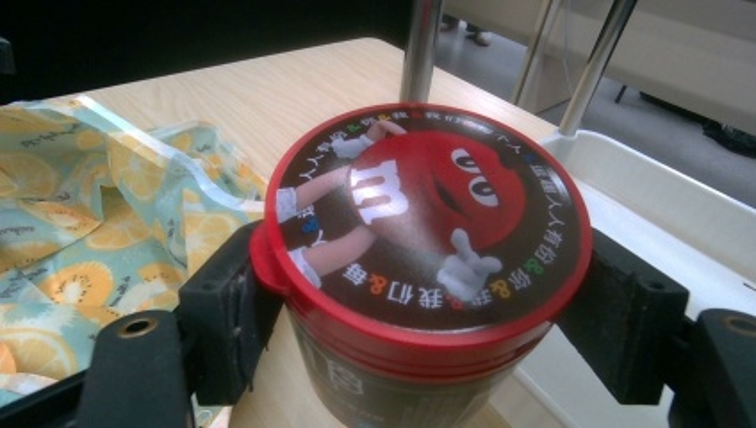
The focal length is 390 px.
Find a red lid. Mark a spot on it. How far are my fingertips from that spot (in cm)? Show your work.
Where the fingertips would meet: at (408, 236), depth ≈ 11.2 cm
Red lid: at (421, 245), depth ≈ 7.1 cm
Forward = object depth - fingertip depth = 7.1 - 11.2 = -4.1 cm
Right of the fingertips ≈ -0.1 cm
Down from the fingertips ≈ -0.1 cm
Total distance = √(forward² + right² + down²) = √((-4.1)² + (-0.1)² + (-0.1)²) = 4.1 cm
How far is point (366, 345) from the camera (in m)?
0.064
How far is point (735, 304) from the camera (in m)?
0.230
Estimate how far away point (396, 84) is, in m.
0.505
